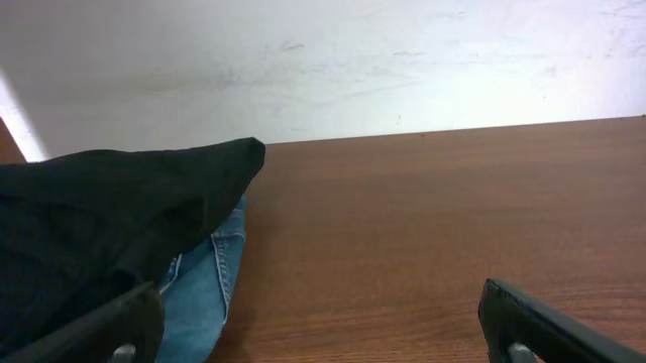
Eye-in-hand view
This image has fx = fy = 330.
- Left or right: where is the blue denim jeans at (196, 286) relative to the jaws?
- left
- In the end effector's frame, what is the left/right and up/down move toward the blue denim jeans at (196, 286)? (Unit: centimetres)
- left by 10.9 cm, down by 13.1 cm
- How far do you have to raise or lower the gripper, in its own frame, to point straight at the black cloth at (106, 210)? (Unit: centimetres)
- down by 5.6 cm
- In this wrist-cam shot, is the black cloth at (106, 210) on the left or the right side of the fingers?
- left
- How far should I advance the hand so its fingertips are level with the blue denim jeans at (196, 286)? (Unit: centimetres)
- 14.0 cm
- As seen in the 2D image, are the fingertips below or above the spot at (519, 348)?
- above
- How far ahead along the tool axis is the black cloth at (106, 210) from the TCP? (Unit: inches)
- 5.6 in
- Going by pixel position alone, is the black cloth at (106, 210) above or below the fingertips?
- above
